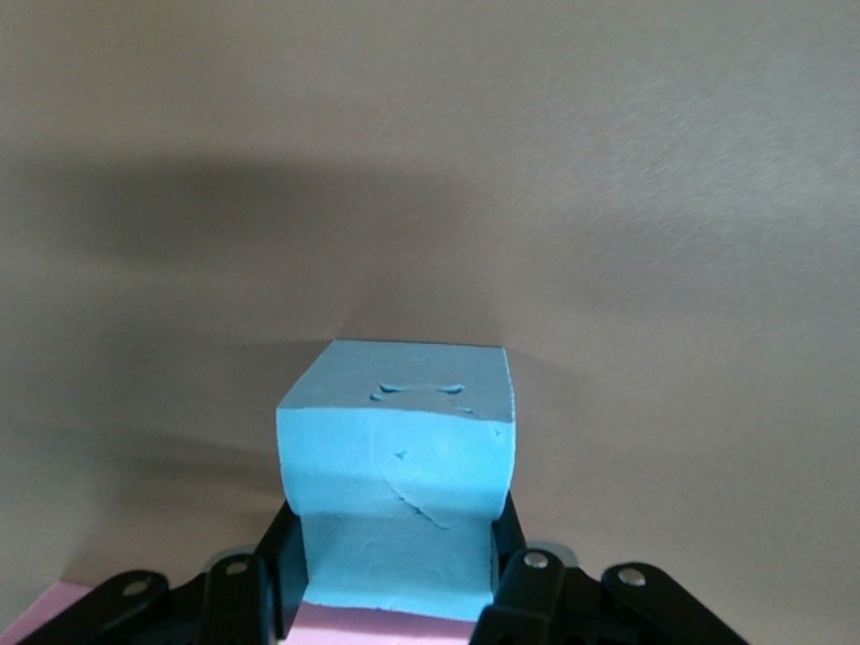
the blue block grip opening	2.3 inches
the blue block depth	5.0 inches
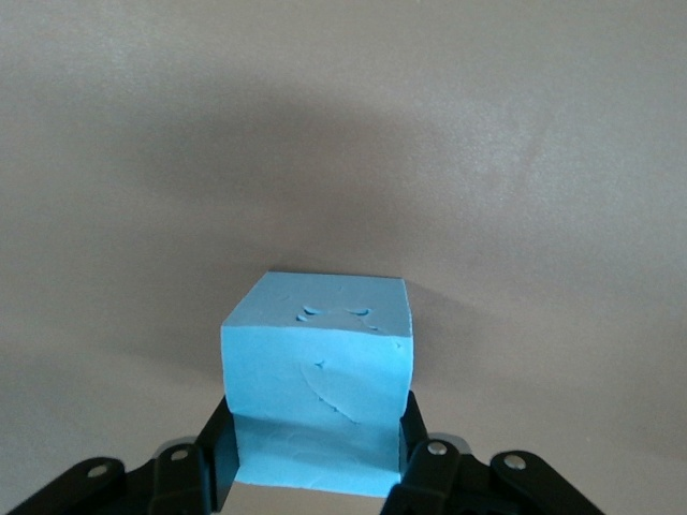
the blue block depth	5.1 inches
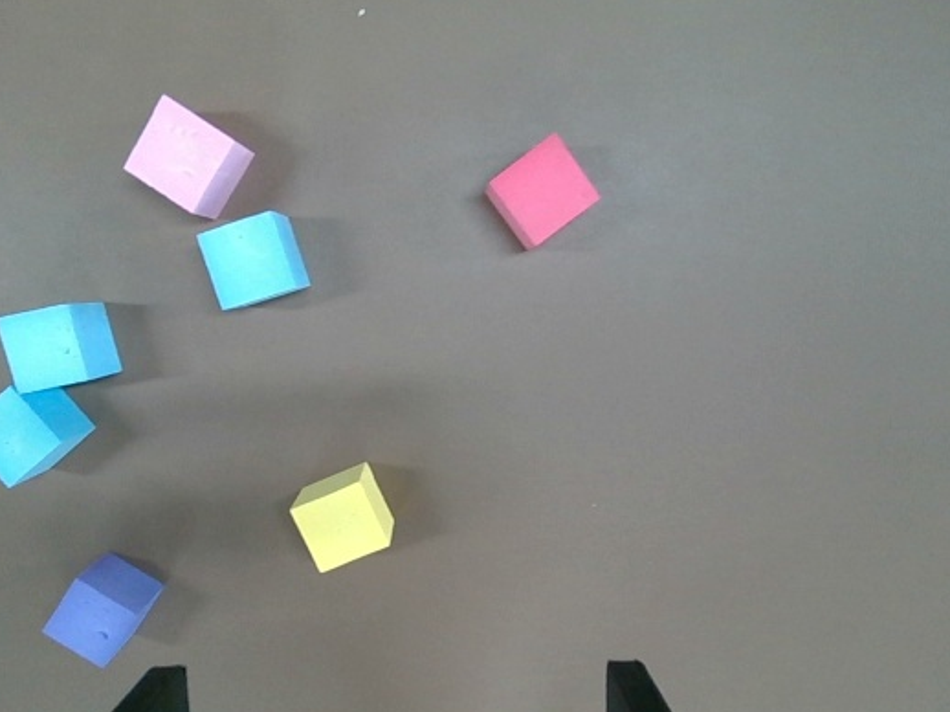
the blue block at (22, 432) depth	22.0 inches
